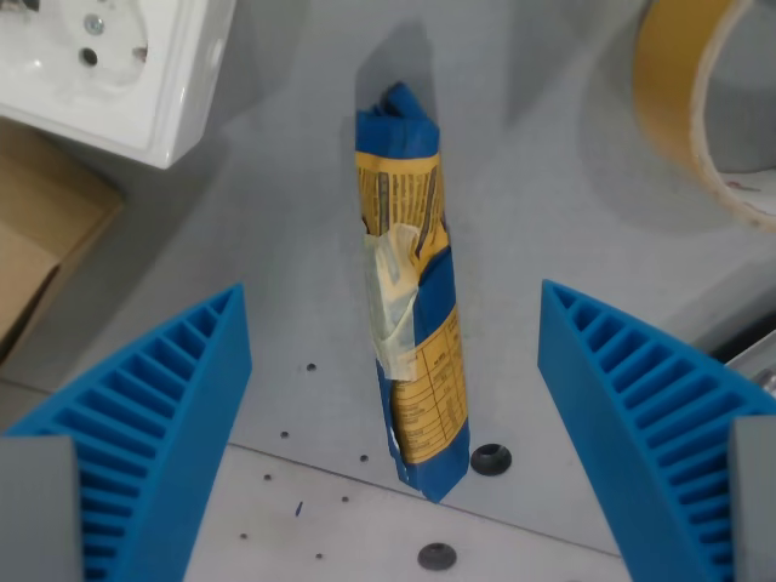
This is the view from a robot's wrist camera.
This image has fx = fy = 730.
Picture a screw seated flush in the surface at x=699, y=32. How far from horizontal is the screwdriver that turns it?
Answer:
Around 1°
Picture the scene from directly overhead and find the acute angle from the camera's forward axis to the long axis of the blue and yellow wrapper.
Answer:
Around 4°
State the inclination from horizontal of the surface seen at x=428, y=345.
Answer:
Around 45°
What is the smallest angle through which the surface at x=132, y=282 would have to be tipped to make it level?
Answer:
Around 0°
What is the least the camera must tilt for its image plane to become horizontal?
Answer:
Around 26°
